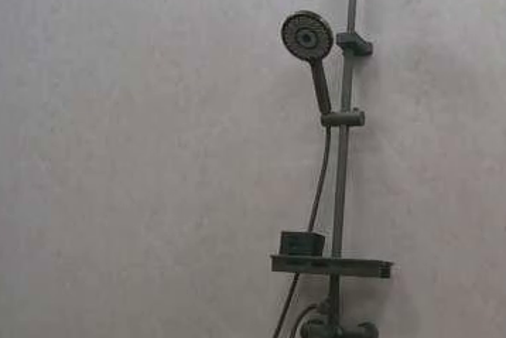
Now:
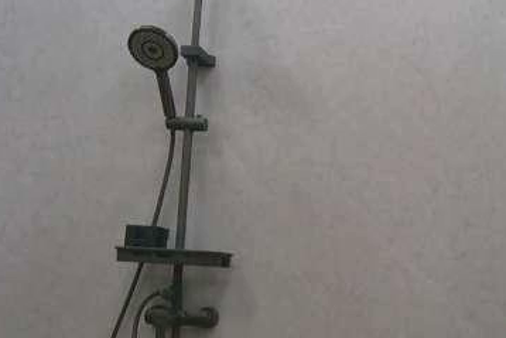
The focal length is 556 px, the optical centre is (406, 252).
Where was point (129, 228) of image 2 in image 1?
[284, 235]
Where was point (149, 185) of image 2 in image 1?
[305, 189]
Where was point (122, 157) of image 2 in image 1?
[278, 161]
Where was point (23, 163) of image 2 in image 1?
[187, 172]
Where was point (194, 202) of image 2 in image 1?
[351, 206]
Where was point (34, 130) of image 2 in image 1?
[197, 138]
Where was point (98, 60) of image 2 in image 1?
[255, 60]
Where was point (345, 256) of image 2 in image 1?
out of view
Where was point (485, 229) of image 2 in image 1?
out of view
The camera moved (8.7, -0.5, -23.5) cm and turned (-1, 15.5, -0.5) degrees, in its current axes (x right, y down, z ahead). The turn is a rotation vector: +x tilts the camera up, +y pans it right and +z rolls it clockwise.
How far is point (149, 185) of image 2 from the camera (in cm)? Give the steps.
Match in image 1: (305, 189)
Lens distortion: small
Without the rotation = (305, 189) rotated by (1, -15.5, 0.5) degrees = (138, 171)
Shift in y = 171 - 185 = -14 px
Pixels from centre = 171 - 252 = -81 px
Depth = (focal length × move down - pixels from centre × move ahead) / shift = (556 × (-0.5) - (-81) × (-23.5)) / (-14) = (-278 - 1903.5) / (-14) = -2181.5 / (-14) = 155.8 cm
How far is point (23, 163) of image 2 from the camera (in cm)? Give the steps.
Match in image 1: (187, 172)
Lens distortion: too large to triangulate
Estimated depth ≈ 156.7 cm
